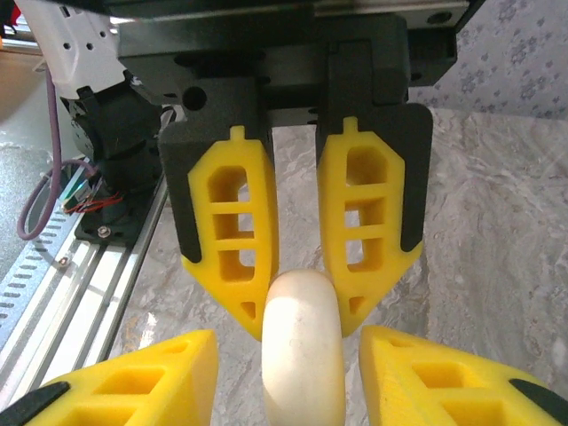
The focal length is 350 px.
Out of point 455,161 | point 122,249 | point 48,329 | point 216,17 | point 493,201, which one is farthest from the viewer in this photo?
point 455,161

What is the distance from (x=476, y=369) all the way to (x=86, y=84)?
36.8 cm

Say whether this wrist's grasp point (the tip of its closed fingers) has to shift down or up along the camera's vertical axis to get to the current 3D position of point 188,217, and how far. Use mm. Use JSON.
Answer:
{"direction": "up", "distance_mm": 34}

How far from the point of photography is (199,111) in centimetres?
8.5

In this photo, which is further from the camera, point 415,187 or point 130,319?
point 130,319

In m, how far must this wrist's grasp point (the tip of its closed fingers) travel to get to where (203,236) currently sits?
0.037

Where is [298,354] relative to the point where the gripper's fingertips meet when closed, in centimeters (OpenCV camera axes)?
(0.2, -0.4, -1.6)

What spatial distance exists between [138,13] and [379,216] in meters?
0.078

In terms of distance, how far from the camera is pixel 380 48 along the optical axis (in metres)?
0.082

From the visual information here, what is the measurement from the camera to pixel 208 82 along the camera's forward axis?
0.280ft

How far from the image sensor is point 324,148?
0.091 meters

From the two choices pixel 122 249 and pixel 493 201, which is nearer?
pixel 122 249

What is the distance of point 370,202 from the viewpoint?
0.313 feet

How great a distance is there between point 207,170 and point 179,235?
0.020 meters

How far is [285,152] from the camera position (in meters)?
0.523

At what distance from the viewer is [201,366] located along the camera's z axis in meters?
0.078

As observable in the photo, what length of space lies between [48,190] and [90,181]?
0.170 ft

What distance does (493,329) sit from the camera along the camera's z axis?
14.39 inches

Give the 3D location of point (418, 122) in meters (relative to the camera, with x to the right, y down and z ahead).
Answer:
(0.033, -0.022, 0.085)

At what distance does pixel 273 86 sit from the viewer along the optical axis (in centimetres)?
10.7

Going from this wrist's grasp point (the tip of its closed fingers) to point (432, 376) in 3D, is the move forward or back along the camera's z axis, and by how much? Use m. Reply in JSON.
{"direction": "back", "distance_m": 0.022}

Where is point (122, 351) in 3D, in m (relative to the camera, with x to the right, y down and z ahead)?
(-0.154, 0.131, 0.327)

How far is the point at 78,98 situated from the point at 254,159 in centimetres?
31.4

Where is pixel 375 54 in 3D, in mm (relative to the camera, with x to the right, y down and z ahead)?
(22, -38, 82)

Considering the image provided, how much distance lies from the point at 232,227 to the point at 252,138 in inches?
1.07

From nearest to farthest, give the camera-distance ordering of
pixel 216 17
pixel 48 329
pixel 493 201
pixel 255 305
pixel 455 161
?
pixel 216 17 → pixel 255 305 → pixel 48 329 → pixel 493 201 → pixel 455 161

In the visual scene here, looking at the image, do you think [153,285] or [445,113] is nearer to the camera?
[153,285]
